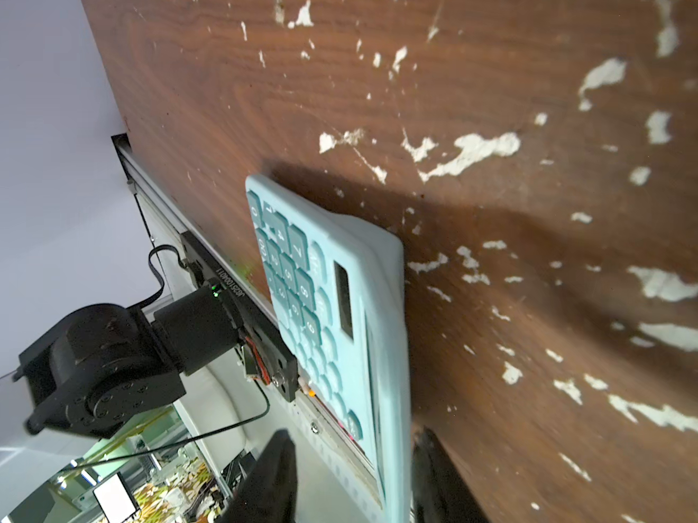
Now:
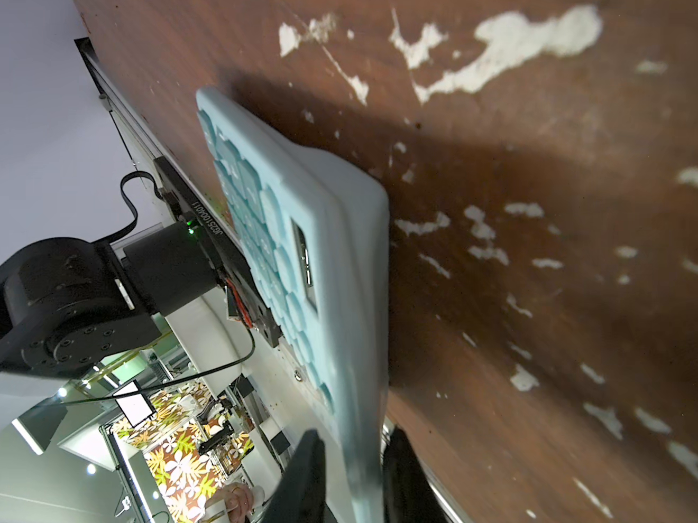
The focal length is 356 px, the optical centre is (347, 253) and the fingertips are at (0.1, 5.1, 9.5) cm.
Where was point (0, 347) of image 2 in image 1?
[47, 403]
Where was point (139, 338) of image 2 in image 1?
[166, 395]
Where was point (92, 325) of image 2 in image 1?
[129, 381]
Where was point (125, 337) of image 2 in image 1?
[155, 394]
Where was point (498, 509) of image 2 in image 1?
[509, 513]
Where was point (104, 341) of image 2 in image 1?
[138, 397]
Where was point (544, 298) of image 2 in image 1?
[515, 305]
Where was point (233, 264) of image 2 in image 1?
[255, 322]
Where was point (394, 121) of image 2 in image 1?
[405, 194]
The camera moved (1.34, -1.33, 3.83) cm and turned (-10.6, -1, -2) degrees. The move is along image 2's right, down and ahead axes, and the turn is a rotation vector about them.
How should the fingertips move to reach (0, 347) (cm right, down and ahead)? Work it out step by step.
In image 1: (47, 403)
Lens distortion: small
Without the rotation = (47, 403) rotated by (10.6, 1, 2) degrees = (70, 319)
Parallax in x = 70 − 0 = 70 px
Pixels from centre = 70 − 347 = -277 px
Depth = (focal length × move right − pixels from centre × move ahead) ÷ parallax = (356 × 1.34 − (-277) × 3.83) ÷ 70 = (477.04 − (-1060.91)) ÷ 70 = 1537.95 ÷ 70 = 22.0 cm
Right of the camera ≈ -21.5 cm
Down from the camera ≈ 5.5 cm
From the fingertips = (right, down, depth) − fingertips = (-21.5, 5.5, 22.0) − (0.1, 5.1, 9.5) = (-21.6, 0.4, 12.5) cm
Is that point where the fingertips would close? no
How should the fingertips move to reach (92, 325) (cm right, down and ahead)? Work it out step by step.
In image 1: (129, 381)
Lens distortion: small
Without the rotation = (129, 381) rotated by (10.6, 1, 2) degrees = (144, 303)
Parallax in x = 144 − 92 = 52 px
Pixels from centre = 144 − 347 = -203 px
Depth = (focal length × move right − pixels from centre × move ahead) ÷ parallax = (356 × 1.34 − (-203) × 3.83) ÷ 52 = (477.04 − (-777.49)) ÷ 52 = 1254.53 ÷ 52 = 24.1 cm
Right of the camera ≈ -17.4 cm
Down from the camera ≈ 4.6 cm
From the fingertips = (right, down, depth) − fingertips = (-17.4, 4.6, 24.1) − (0.1, 5.1, 9.5) = (-17.5, -0.5, 14.6) cm
Is that point where the fingertips would close? no
